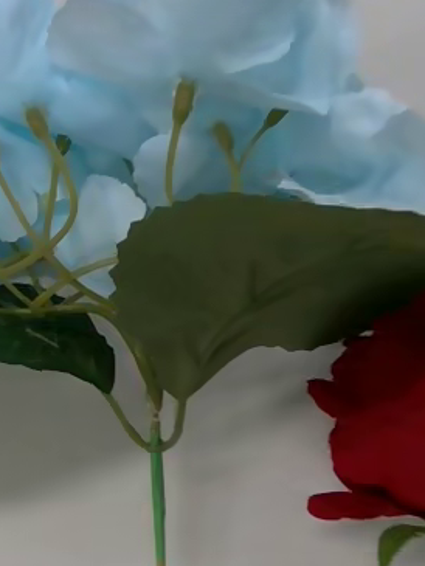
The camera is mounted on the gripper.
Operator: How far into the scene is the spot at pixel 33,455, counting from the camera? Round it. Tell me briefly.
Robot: 21 centimeters, roughly.
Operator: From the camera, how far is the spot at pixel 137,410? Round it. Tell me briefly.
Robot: Depth: 21 centimeters.
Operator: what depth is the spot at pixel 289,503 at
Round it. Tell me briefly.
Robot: The camera is 20 centimeters from the spot at pixel 289,503.
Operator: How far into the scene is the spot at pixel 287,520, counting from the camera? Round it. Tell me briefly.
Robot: Estimated at 20 centimeters.
